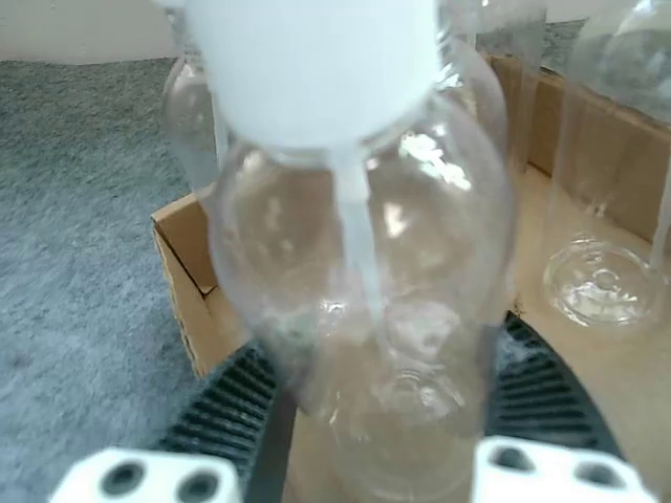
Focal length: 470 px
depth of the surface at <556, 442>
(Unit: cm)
8 centimetres
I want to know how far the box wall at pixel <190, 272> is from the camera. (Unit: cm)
18 centimetres
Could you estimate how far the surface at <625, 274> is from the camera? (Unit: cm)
16 centimetres
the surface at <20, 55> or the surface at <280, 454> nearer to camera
the surface at <280, 454>
